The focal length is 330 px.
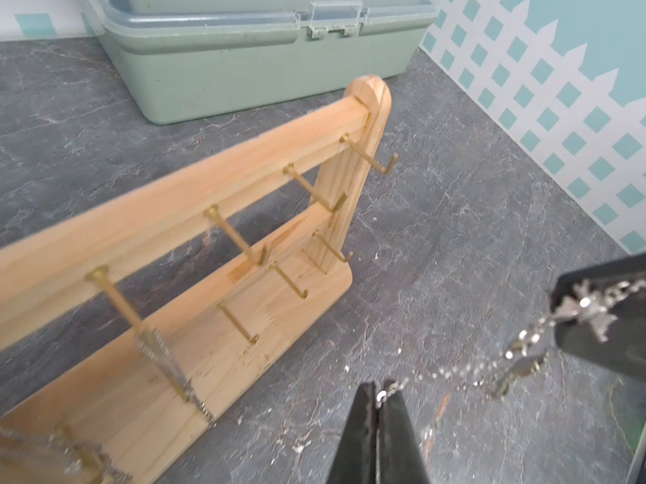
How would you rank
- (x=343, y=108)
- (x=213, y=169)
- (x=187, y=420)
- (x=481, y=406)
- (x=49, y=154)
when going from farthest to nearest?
(x=49, y=154)
(x=481, y=406)
(x=187, y=420)
(x=343, y=108)
(x=213, y=169)

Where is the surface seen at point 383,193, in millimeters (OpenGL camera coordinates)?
(78, 58, -402)

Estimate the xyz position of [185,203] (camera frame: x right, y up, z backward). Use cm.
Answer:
(-4.9, 1.4, -13.0)

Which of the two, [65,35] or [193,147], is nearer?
[193,147]

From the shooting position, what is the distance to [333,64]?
42.4 cm

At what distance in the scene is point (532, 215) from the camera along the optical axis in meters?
0.442

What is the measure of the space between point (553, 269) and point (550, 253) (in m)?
0.025

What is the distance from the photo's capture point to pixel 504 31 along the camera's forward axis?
0.533 m

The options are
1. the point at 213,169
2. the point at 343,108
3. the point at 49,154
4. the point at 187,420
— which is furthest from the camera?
the point at 49,154

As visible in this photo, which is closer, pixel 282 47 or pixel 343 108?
pixel 343 108

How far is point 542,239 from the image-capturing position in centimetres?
42.2

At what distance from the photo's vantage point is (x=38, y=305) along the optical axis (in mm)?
113

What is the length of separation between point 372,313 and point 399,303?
3.2cm

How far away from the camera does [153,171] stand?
352mm

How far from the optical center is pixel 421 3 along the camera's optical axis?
1.482 feet

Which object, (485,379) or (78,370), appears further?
(485,379)

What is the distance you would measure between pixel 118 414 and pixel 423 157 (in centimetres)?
41.0

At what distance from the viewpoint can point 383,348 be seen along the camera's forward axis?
1.000 ft

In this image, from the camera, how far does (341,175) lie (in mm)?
227

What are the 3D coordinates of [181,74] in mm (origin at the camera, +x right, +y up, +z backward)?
(-131, 151, -330)

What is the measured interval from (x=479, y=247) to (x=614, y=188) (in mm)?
320

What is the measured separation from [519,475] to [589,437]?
0.319ft

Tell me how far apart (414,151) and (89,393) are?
0.413 metres
